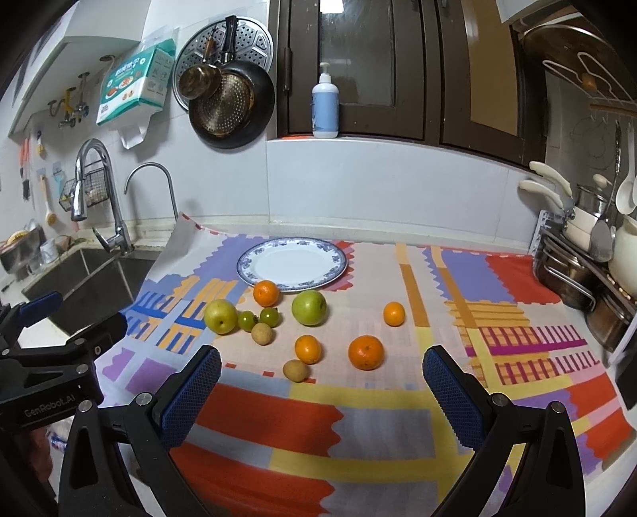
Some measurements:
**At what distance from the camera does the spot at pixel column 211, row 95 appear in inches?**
15.5

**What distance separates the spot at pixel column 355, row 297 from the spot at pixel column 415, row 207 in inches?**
10.9

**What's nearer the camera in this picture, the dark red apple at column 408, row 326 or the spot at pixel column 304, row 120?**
Dark red apple not visible

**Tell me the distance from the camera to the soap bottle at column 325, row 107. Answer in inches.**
17.4

